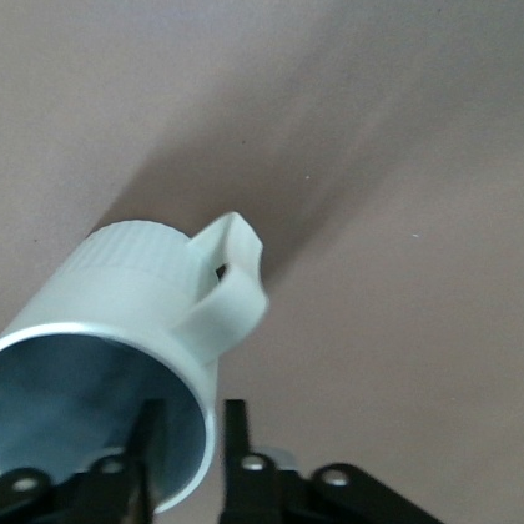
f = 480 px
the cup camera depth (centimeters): 14
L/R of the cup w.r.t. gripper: left
